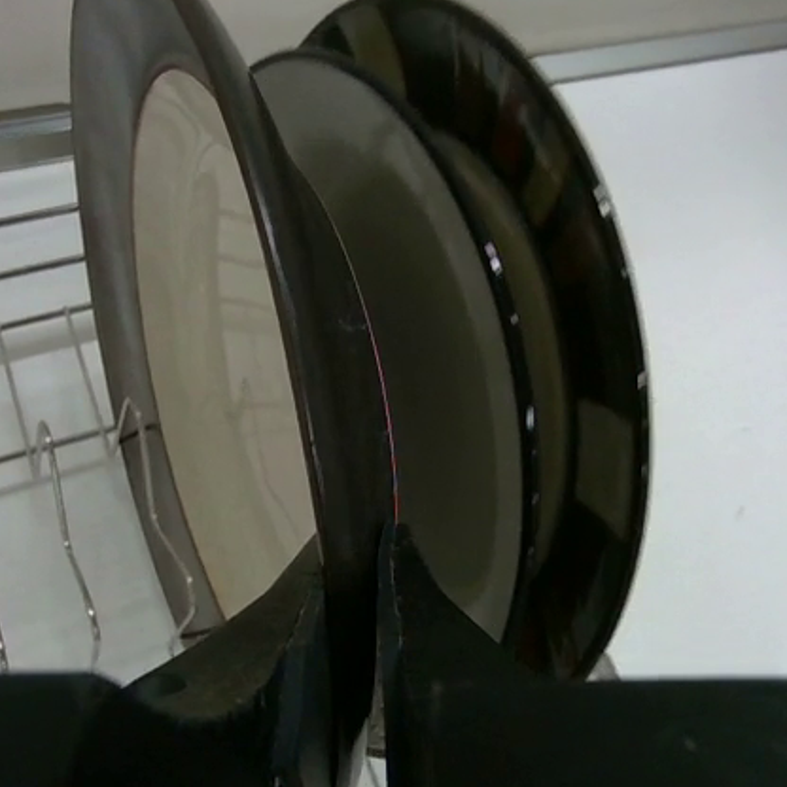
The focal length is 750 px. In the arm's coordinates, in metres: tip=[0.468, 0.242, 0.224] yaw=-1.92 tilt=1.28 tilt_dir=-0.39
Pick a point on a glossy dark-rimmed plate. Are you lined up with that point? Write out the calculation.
Glossy dark-rimmed plate: at (585, 332)
Where the gripper would land if it went straight down: (363, 546)
Error right in the image ≈ 0.046 m
Error up in the image ≈ 0.043 m
Image right, in the arm's axes = (cos(yaw), sin(yaw)) = (cos(-1.92), sin(-1.92)) = (-0.342, -0.940)
Image up, in the arm's axes = (-sin(yaw), cos(yaw)) = (0.940, -0.342)
Move = error right × image right + error up × image up = 0.046 × (-0.342, -0.940) + 0.043 × (0.940, -0.342) = (0.025, -0.058) m
New position = tip + move = (0.468, 0.242) + (0.025, -0.058) = (0.493, 0.184) m
Length of the move = √(0.025² + (-0.058)²) = 0.063 m
Lined up (within 0.02 m)? 0.063 ≥ 0.02, so no
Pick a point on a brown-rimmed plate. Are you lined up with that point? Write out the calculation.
Brown-rimmed plate: at (205, 367)
Where the gripper would land if it went straight down: (363, 546)
Error right in the image ≈ -0.042 m
Error up in the image ≈ 0.065 m
Image right, in the arm's axes = (cos(yaw), sin(yaw)) = (cos(-1.92), sin(-1.92)) = (-0.342, -0.940)
Image up, in the arm's axes = (-sin(yaw), cos(yaw)) = (0.940, -0.342)
Move = error right × image right + error up × image up = -0.042 × (-0.342, -0.940) + 0.065 × (0.940, -0.342) = (0.075, 0.017) m
New position = tip + move = (0.468, 0.242) + (0.075, 0.017) = (0.543, 0.259) m
Length of the move = √(0.075² + 0.017²) = 0.077 m
Lined up (within 0.02 m)? 0.077 ≥ 0.02, so no
